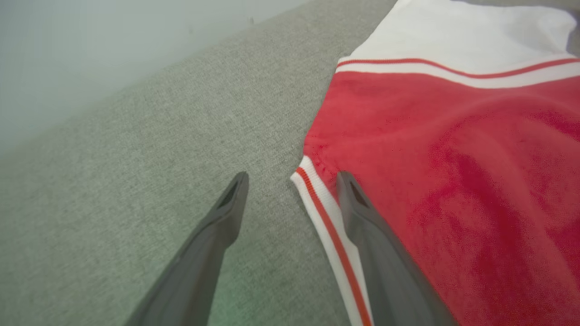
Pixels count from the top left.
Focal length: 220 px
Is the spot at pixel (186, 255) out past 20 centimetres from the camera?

no

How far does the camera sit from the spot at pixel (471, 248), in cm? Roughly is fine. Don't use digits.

ten centimetres

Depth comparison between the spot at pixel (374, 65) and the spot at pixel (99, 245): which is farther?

the spot at pixel (374, 65)

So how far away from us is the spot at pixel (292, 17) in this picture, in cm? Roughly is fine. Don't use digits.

nineteen centimetres

